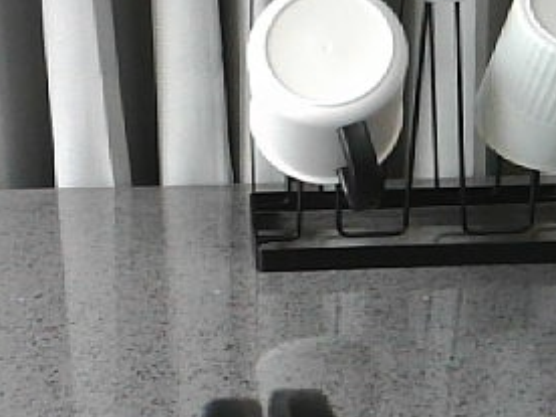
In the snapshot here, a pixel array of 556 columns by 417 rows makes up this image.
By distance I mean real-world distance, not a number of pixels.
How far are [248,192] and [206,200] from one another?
0.038 metres

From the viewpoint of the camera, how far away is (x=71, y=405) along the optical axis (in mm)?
433

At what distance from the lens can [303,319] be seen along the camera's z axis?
0.520m

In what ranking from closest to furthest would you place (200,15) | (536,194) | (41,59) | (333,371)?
1. (333,371)
2. (536,194)
3. (200,15)
4. (41,59)

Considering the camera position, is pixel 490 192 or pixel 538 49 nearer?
pixel 538 49

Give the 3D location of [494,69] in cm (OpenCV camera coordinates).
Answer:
(12.9, -8.3, 58.7)

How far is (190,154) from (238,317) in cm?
28.4

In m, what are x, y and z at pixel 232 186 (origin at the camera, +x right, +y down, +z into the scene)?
(-0.036, -0.018, 0.781)

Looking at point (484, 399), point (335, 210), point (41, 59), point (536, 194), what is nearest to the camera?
point (484, 399)

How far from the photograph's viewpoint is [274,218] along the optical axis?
0.677m

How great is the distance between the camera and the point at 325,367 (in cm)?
46.5

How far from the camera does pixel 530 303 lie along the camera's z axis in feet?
1.753

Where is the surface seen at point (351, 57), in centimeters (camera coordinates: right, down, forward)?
(3.9, -8.1, 52.7)

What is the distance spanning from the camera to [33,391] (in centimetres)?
44.7

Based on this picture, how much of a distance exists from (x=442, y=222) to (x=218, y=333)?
0.226 metres

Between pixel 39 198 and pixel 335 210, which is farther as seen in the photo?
pixel 39 198

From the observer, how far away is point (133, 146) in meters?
0.812

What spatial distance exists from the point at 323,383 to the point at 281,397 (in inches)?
13.63

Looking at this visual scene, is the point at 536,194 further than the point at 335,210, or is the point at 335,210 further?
the point at 536,194

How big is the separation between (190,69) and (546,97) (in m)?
0.304

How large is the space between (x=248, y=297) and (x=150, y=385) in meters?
0.116

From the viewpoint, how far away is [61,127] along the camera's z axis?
0.784m

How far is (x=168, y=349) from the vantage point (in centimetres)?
48.7
